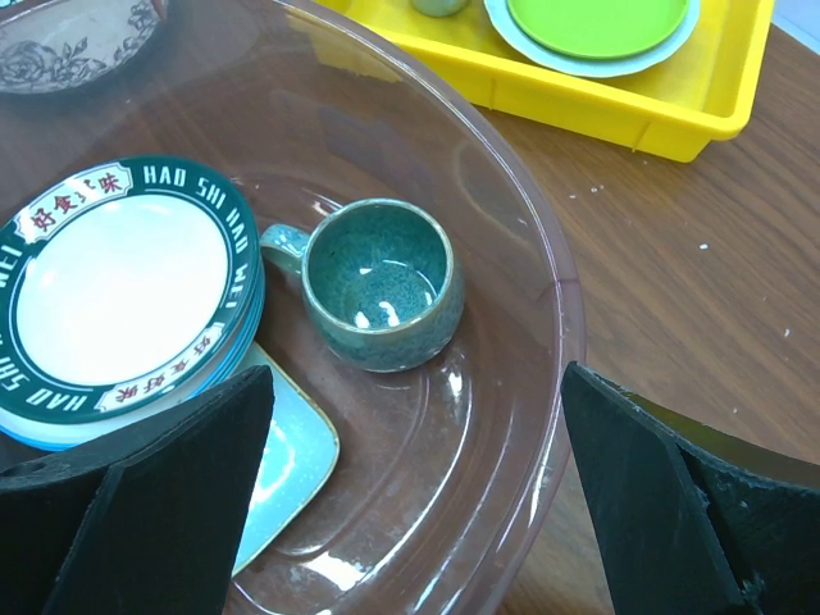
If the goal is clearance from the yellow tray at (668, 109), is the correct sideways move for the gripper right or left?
left
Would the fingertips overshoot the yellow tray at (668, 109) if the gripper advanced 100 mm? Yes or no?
no
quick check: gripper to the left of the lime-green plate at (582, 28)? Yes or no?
yes
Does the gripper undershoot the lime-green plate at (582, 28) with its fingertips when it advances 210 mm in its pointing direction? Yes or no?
yes
